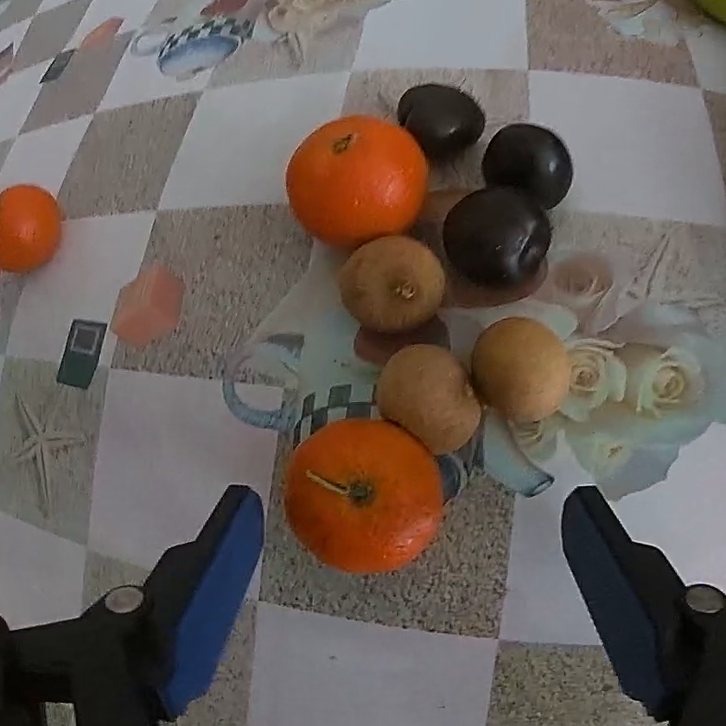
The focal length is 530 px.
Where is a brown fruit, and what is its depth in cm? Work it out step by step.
Pixel: (427, 397)
Endpoints: (386, 363), (476, 428)
Apparent size = √((476 − 386)² + (428 − 363)²) = 111 px
Actual size ≈ 2.6 cm
Distance from the camera = focal length × actual size / apparent size = 530 × 2.6 / 111 = 12.4 cm
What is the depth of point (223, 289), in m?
0.16
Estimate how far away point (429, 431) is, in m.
0.12
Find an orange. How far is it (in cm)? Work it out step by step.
Pixel: (359, 175)
Endpoints: (290, 201), (426, 158)
Apparent size = √((426 − 290)² + (201 − 158)²) = 143 px
Actual size ≈ 3.8 cm
Distance from the camera = focal length × actual size / apparent size = 530 × 3.8 / 143 = 14.1 cm
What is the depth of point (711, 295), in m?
0.14
